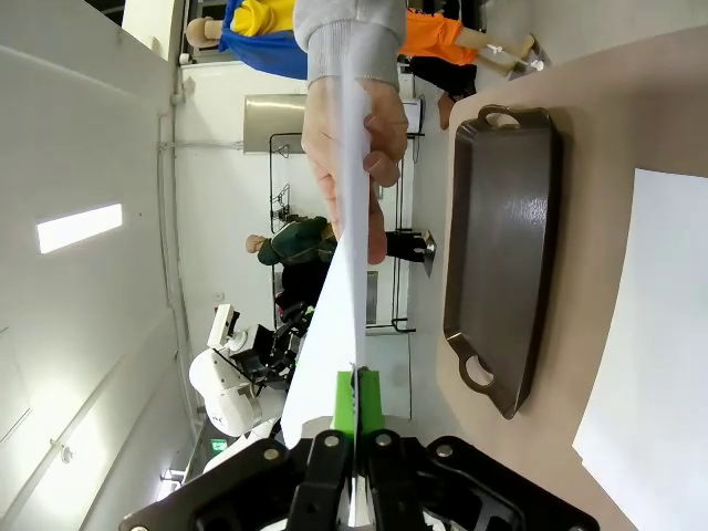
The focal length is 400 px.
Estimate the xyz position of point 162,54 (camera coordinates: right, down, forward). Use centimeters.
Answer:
(-200.2, -230.3, 334.8)

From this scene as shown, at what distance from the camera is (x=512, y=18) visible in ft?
6.120

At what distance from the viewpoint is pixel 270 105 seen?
390.9 cm

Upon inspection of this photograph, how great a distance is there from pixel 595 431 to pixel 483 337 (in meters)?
0.287

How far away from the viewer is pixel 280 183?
4.180 m

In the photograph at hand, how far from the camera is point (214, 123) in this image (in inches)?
154.49

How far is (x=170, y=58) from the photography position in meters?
3.450

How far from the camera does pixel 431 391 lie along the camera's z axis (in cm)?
384.3

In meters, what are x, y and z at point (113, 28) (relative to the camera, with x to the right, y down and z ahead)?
(-1.889, -1.943, 2.265)

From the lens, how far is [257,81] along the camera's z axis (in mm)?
3844

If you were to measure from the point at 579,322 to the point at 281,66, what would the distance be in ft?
5.612

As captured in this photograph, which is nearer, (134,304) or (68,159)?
(68,159)

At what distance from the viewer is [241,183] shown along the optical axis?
4.131m

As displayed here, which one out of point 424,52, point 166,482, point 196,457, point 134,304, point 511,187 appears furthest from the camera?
point 196,457

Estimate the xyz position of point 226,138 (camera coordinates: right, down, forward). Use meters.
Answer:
(-1.391, -1.490, 3.983)

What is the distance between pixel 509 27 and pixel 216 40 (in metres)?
1.651

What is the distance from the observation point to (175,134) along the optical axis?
3.913 metres

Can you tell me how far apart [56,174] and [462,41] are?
2.448 meters

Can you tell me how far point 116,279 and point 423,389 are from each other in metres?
3.180

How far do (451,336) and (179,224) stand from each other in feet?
13.611

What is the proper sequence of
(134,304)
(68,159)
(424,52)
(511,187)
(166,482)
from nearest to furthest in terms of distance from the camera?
(511,187) → (424,52) → (68,159) → (134,304) → (166,482)

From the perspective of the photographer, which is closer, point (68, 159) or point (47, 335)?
point (47, 335)

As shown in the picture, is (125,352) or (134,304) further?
(134,304)
